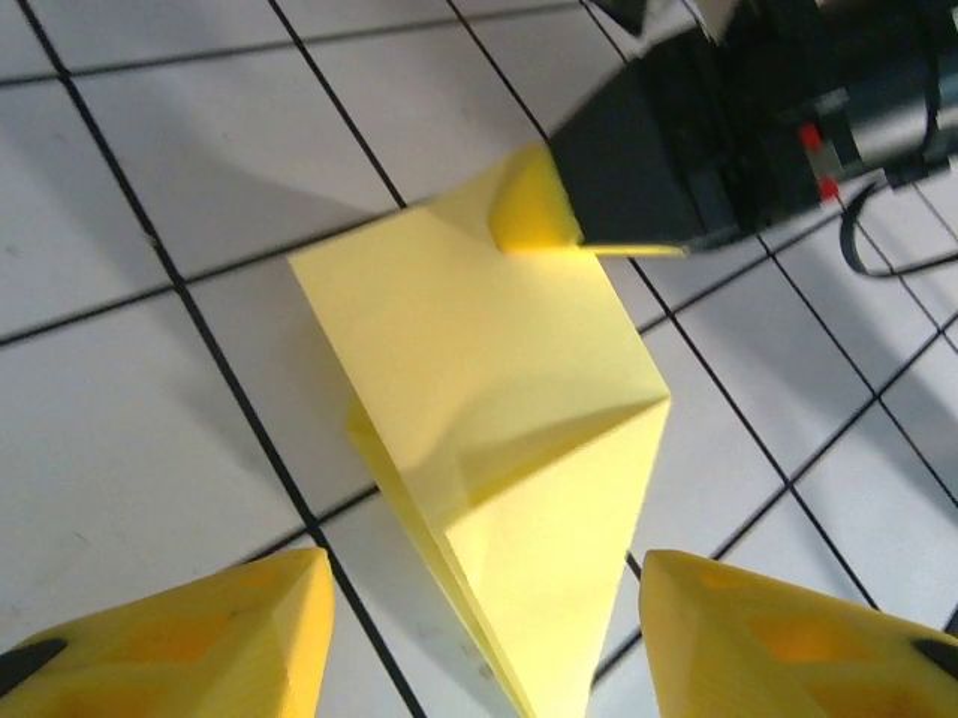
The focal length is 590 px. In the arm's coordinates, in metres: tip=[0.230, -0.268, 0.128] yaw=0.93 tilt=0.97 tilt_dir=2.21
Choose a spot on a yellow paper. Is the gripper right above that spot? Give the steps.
Yellow paper: pixel (506, 422)
Going straight down, the gripper lands at: (343, 615)
Gap right in the image ~ 0.043 m
Gap up in the image ~ 0.061 m
Image right, in the arm's axes = (cos(yaw), sin(yaw)) = (cos(0.93), sin(0.93)) = (0.598, 0.802)
Image up, in the arm's axes = (-sin(yaw), cos(yaw)) = (-0.802, 0.598)
Move = gap right * image right + gap up * image up = 0.043 * (0.598, 0.802) + 0.061 * (-0.802, 0.598) = (-0.023, 0.071) m
Goal = tip + move = (0.230, -0.268) + (-0.023, 0.071) = (0.207, -0.197) m
Length of the move = sqrt((-0.023)**2 + 0.071**2) = 0.075 m
Lined up (within 0.02 m)? 0.075 >= 0.02, so no
